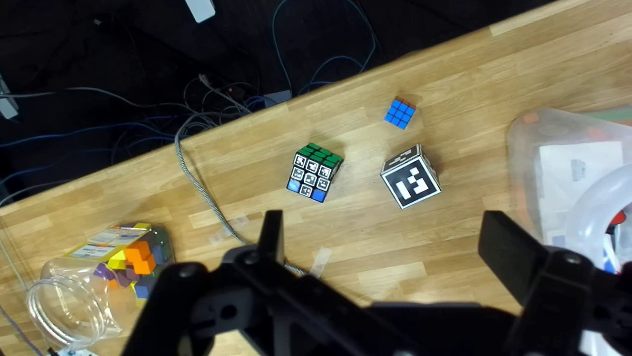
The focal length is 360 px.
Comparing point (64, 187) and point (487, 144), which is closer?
point (487, 144)

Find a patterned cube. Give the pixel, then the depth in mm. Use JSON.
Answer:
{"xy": [311, 175], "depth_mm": 489}

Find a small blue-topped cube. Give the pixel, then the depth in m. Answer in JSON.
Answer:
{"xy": [400, 112], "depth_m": 0.464}

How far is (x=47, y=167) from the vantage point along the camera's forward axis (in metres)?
1.678

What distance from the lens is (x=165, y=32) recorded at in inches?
52.43

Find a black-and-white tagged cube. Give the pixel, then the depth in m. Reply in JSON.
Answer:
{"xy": [411, 180], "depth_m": 0.463}

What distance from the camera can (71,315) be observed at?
22.96 inches

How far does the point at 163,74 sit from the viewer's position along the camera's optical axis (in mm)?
1387

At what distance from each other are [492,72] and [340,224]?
0.296 meters

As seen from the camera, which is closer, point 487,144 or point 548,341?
point 548,341

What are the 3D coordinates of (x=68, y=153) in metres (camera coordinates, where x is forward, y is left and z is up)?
(1.621, 1.102, 0.118)

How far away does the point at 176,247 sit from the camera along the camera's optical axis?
2.174 ft

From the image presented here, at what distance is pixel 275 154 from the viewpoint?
0.554m

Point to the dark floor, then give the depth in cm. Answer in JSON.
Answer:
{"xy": [123, 55], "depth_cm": 140.3}

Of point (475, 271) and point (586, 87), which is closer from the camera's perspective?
point (586, 87)

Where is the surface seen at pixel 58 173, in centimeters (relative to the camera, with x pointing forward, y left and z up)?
(167.3, 118.8, 2.8)

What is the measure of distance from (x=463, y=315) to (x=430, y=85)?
42.6 centimetres

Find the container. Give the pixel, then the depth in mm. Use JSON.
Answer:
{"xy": [585, 212], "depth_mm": 205}

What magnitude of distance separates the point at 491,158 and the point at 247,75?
101.0 centimetres

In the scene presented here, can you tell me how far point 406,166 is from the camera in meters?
0.459

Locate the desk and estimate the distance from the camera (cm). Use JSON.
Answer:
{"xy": [375, 267], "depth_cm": 58.0}

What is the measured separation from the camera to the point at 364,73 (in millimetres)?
490

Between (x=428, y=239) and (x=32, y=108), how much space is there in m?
1.803
